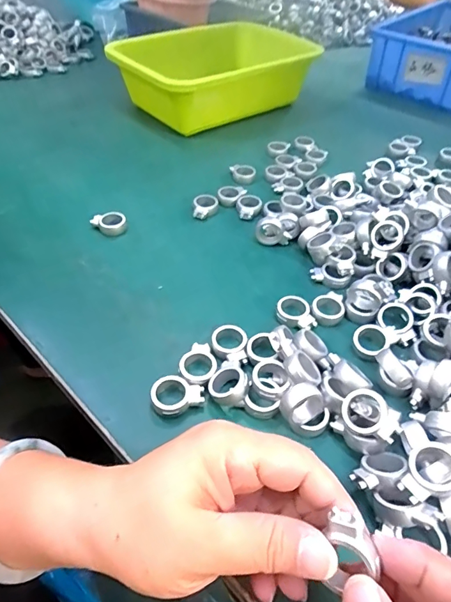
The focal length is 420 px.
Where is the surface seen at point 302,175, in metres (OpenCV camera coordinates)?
(0.088, -0.144, 0.479)

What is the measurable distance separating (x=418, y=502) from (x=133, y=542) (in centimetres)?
14.4

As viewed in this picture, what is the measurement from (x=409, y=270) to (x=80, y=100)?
1.838ft

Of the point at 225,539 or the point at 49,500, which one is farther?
the point at 49,500

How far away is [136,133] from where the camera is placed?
22.10 inches

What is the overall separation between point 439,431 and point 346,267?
0.15 meters

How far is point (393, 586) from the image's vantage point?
0.560 feet

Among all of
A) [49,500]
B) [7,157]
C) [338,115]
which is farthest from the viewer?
[338,115]

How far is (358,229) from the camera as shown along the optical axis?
1.207 feet

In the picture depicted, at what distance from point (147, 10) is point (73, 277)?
68.0 centimetres

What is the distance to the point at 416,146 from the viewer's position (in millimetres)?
535

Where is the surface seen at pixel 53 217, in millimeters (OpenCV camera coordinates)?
(-164, -80, 398)

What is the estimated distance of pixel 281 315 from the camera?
1.057 feet

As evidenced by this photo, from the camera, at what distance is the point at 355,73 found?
80.5cm

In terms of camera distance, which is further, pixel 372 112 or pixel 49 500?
pixel 372 112

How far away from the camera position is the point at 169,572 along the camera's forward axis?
6.36 inches

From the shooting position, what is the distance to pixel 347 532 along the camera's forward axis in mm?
164

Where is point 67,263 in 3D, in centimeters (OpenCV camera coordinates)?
(-13.6, -3.2, 35.8)

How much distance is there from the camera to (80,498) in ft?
0.60

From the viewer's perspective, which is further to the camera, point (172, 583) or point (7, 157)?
point (7, 157)

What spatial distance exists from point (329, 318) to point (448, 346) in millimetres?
83

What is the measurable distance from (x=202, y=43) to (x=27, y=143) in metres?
0.32

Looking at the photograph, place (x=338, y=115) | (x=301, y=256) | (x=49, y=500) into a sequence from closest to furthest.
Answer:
(x=49, y=500), (x=301, y=256), (x=338, y=115)
